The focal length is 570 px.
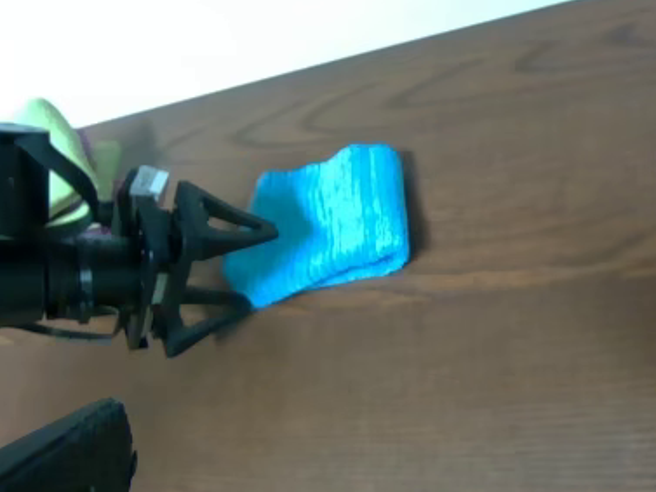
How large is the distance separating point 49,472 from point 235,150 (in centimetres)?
60.0

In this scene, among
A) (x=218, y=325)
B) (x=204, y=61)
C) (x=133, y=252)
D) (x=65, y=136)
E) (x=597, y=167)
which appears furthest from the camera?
(x=204, y=61)

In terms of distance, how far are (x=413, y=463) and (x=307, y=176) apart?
0.268 metres

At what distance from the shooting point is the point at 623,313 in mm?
359

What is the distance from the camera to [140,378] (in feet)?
1.699

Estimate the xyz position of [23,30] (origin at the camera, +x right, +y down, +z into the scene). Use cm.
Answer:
(-39.1, -28.0, 77.7)

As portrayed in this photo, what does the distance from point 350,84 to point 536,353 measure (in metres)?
0.391

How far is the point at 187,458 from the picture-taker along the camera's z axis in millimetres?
449

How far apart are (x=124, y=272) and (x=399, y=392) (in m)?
0.205

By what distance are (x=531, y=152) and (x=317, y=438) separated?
294 mm

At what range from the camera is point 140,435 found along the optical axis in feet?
1.581

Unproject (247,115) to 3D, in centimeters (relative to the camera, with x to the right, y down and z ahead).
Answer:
(-9.4, -15.7, 69.2)

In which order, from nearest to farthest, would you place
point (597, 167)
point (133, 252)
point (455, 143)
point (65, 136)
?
point (133, 252) → point (597, 167) → point (455, 143) → point (65, 136)

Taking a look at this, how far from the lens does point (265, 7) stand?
675 millimetres

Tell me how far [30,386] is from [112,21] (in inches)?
17.53

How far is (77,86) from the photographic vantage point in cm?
83.2

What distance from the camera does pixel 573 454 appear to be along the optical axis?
32.6 centimetres

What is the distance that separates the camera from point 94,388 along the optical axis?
53.5cm

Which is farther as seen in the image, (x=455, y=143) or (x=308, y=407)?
(x=455, y=143)

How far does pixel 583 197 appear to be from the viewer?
42.3cm

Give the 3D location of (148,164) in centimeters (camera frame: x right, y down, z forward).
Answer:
(-21.6, -10.0, 72.0)

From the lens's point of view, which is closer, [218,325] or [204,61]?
[218,325]

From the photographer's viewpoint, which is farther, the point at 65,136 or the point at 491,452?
the point at 65,136
